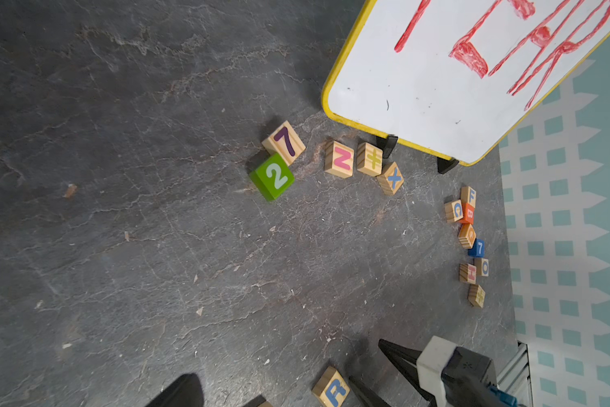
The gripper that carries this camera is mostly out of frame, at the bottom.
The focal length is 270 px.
The gap from the gripper tips to the light-wood letter block at (282,143) is around 21 cm.
The gap from the gripper tips to the whiteboard at (440,83) is around 32 cm.
